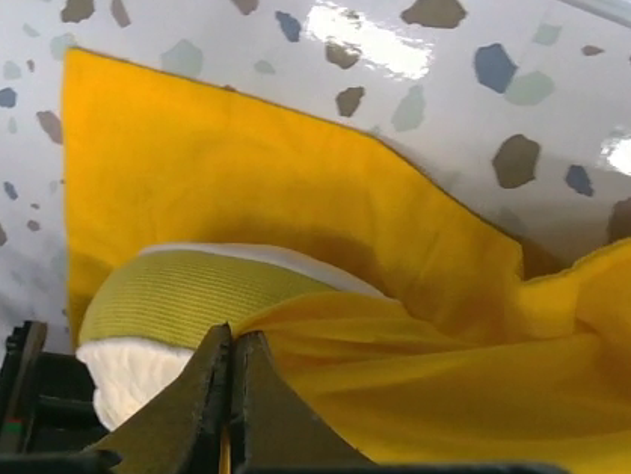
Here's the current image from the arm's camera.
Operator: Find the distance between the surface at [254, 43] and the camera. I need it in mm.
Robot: The depth is 212 mm.
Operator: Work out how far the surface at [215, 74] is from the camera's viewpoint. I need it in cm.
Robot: Roughly 22.2 cm from the viewpoint.
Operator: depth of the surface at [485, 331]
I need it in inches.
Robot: About 8.7 in from the camera.
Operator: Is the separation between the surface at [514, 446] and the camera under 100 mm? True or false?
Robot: False.
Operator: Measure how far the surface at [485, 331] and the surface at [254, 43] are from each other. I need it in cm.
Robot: roughly 13.5 cm
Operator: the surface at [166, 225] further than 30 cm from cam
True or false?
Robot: False.
